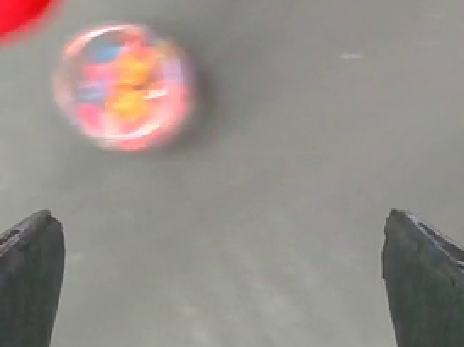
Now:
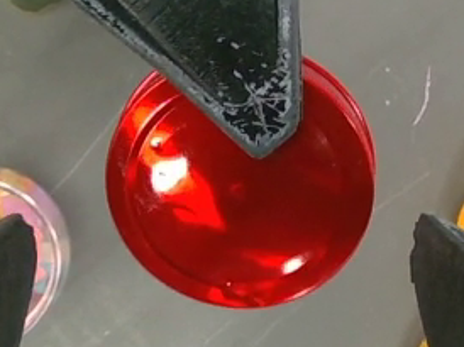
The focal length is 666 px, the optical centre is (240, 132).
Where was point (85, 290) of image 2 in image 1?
[218, 148]
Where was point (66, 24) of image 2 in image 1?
out of view
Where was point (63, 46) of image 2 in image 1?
out of view
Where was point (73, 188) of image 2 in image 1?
[214, 69]
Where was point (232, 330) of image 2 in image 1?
[335, 196]
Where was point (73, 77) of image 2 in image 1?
out of view
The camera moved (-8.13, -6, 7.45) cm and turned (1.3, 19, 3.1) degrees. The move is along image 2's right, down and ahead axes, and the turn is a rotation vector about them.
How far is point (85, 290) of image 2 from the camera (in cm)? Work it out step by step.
Same point in image 1: (218, 148)
Lens distortion: small
With the camera's turn undone = (218, 148) rotated by (-1.3, -19, -3.1) degrees = (-13, 172)
Parallax in y = 172 - 290 = -118 px
Pixels from centre = 172 - 132 = 40 px
Depth = (focal length × move down - pixels from centre × move ahead) / parallax = (666 × (-6) - 40 × 7.45) / (-118) = (-3996 - 298) / (-118) = -4294 / (-118) = 36.4 cm
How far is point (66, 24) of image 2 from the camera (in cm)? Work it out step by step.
Same point in image 1: out of view, so can't triangulate
Depth by eye ≈ 36.9 cm
